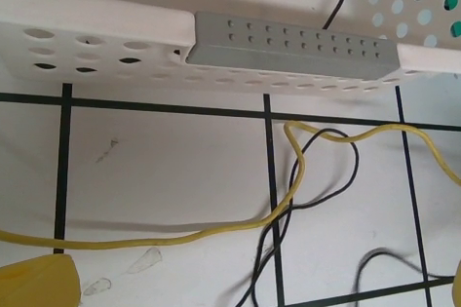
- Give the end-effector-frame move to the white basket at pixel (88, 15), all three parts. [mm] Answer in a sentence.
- Travel 46 mm to the left, 56 mm up and 32 mm forward.
